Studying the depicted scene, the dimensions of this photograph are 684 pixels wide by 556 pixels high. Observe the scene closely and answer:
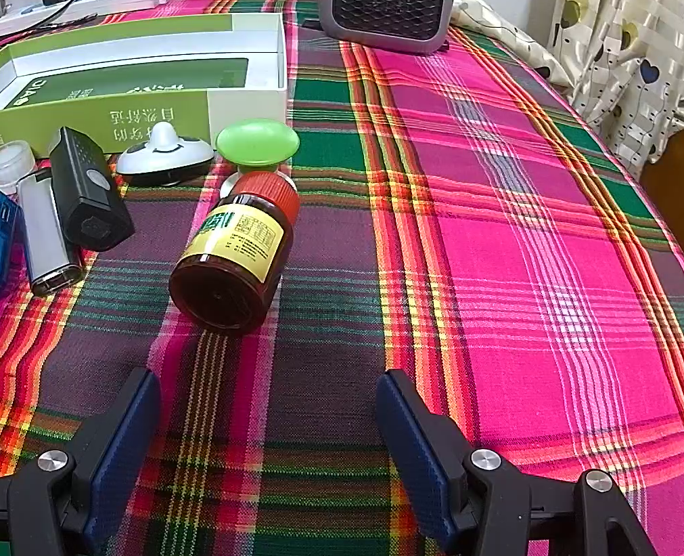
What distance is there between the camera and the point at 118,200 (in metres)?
0.153

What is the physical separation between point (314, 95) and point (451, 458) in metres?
0.235

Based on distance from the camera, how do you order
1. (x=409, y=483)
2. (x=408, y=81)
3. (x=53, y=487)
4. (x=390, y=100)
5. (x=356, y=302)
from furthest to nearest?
1. (x=408, y=81)
2. (x=390, y=100)
3. (x=356, y=302)
4. (x=409, y=483)
5. (x=53, y=487)

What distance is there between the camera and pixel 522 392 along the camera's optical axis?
0.438 ft

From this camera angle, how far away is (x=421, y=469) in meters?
0.084

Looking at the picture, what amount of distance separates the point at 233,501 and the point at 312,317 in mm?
66

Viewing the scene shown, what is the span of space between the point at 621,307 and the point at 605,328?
0.073 ft

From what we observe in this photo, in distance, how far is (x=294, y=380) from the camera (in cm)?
12.6

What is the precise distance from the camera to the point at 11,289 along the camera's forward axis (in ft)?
0.415

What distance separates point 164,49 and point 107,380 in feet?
0.891

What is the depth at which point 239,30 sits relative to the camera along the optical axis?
0.271 meters

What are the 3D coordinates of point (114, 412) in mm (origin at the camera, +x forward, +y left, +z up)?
(82, 52, -32)

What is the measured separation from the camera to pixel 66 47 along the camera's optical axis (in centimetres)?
24.6

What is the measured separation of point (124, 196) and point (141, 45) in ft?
0.597

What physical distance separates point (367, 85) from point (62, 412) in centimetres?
26.3

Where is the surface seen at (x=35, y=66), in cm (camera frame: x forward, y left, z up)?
(24.8, 25.1, 18.4)

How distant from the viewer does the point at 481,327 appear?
0.149 meters

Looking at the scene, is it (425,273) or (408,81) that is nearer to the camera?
(425,273)

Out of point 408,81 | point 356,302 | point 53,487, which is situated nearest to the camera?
point 53,487

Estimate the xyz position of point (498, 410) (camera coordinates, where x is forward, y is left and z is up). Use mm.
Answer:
(128, -54, -44)

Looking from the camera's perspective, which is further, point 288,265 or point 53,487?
point 288,265

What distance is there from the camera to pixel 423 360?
13.7 cm

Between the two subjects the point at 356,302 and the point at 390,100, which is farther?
the point at 390,100
